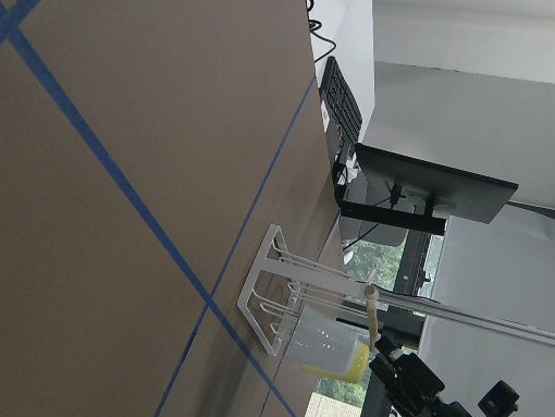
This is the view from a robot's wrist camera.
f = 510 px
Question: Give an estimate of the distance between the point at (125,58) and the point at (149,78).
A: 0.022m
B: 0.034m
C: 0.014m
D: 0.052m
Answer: B: 0.034m

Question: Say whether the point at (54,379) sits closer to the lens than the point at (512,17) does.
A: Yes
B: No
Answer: A: Yes

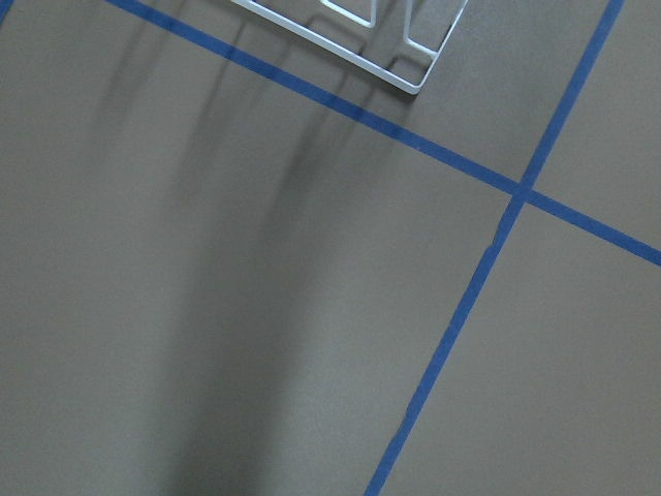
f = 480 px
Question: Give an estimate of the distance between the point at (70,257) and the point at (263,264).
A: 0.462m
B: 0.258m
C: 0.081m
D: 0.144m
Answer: D: 0.144m

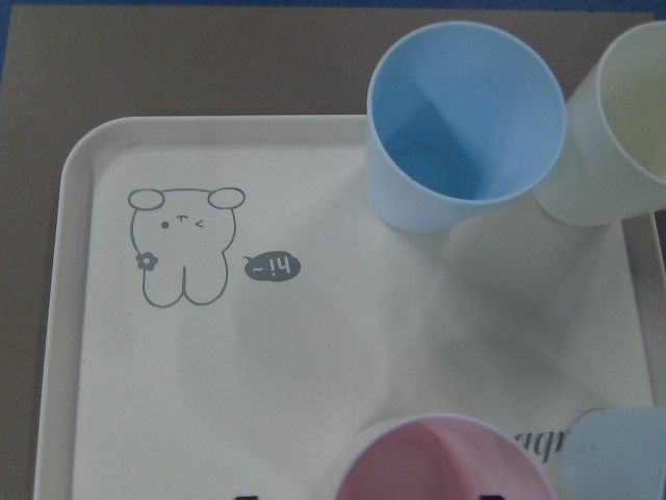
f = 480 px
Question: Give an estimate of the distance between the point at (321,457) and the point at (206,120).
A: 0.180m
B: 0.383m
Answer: A: 0.180m

